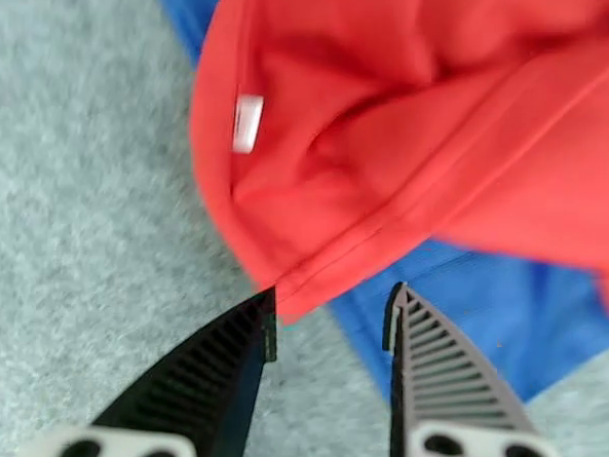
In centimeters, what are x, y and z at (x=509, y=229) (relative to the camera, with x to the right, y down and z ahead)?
(6.6, 0.0, 15.2)

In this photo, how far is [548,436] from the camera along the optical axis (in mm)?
171

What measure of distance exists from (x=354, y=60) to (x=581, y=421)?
152mm

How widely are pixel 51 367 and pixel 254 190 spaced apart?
0.102 m

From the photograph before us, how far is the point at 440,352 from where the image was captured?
0.098 m

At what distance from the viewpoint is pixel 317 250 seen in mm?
161

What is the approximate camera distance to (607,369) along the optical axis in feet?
0.561

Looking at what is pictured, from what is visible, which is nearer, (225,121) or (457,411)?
(457,411)

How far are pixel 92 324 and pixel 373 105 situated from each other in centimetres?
13.1

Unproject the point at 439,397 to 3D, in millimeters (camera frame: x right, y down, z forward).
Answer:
(24, 31, 86)

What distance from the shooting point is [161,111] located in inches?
6.82

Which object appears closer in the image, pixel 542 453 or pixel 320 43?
pixel 542 453

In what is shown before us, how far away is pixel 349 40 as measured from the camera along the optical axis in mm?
155

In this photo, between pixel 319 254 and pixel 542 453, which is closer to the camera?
pixel 542 453

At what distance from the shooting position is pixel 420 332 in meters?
0.104

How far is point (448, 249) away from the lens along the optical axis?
16.1 centimetres

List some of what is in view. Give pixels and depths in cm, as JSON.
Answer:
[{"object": "red shirt", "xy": [382, 119], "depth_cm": 15.6}, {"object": "blue shirt", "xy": [484, 304], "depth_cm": 16.2}]

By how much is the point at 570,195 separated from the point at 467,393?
0.290 ft
